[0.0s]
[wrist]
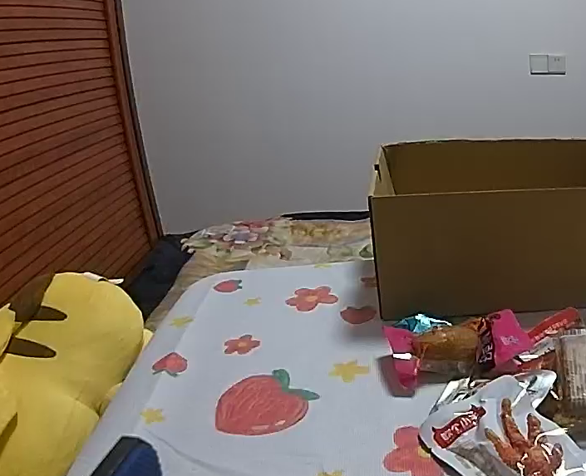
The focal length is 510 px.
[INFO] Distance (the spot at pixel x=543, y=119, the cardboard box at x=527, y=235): 1.981 m
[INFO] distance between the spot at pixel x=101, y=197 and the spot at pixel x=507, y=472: 1.088 m
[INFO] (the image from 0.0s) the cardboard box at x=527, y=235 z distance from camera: 0.414 m
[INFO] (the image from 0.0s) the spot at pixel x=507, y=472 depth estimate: 0.256 m
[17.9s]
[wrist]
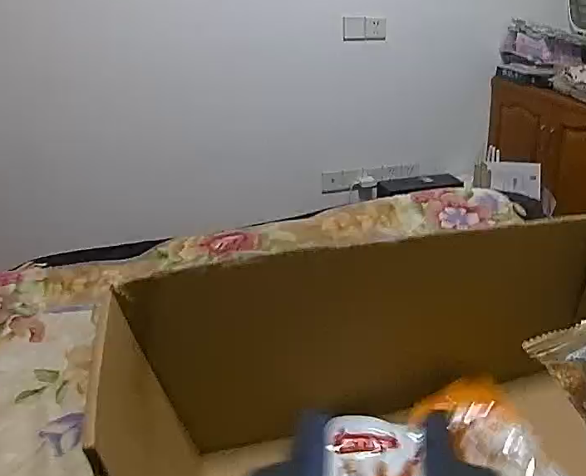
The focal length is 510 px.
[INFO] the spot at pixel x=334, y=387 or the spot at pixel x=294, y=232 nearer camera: the spot at pixel x=334, y=387
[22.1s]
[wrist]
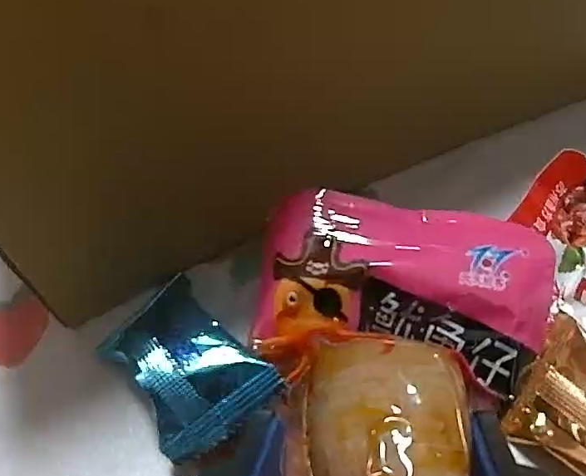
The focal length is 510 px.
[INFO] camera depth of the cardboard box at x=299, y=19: 0.122 m
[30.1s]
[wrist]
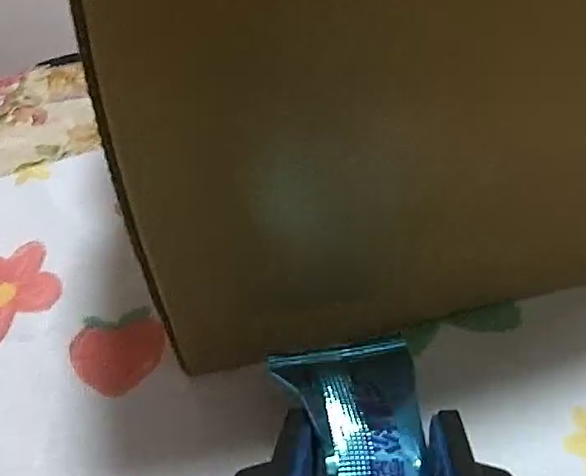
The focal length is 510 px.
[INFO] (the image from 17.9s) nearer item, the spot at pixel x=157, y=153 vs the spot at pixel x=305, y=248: the spot at pixel x=305, y=248
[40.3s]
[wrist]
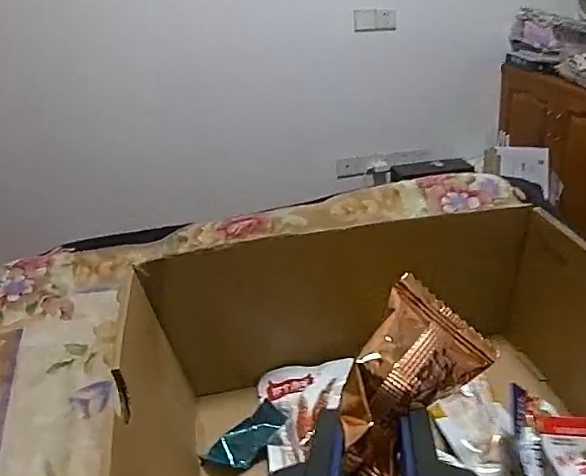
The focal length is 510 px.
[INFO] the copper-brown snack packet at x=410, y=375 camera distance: 0.117 m
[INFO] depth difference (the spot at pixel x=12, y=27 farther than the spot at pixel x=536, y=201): 0.301 m
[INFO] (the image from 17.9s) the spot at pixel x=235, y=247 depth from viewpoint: 1.124 m
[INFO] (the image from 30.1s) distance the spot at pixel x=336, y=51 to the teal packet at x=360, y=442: 0.082 m
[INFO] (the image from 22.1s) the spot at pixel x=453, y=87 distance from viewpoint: 0.163 m
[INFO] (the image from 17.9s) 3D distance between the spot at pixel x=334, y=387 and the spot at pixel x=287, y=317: 0.060 m
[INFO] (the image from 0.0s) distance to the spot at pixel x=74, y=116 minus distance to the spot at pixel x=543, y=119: -1.027 m
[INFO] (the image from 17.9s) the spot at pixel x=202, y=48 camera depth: 1.704 m
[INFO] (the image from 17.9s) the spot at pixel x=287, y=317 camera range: 0.270 m
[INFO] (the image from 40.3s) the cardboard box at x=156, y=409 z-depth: 0.282 m
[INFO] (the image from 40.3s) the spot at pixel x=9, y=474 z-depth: 0.588 m
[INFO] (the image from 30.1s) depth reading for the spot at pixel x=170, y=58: 0.087 m
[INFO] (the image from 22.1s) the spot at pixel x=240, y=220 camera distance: 0.165 m
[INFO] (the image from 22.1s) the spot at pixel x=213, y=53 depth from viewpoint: 0.119 m
